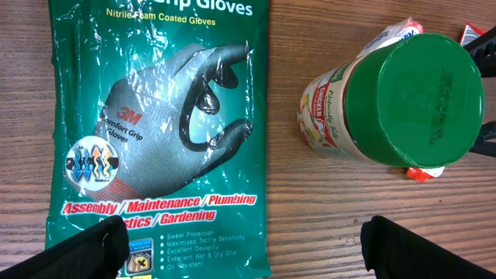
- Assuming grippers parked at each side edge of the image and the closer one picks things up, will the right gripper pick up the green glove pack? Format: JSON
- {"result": "no"}
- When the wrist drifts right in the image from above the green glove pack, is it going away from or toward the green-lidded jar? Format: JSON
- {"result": "toward"}
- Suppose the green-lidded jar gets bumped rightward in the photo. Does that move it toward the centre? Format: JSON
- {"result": "no"}
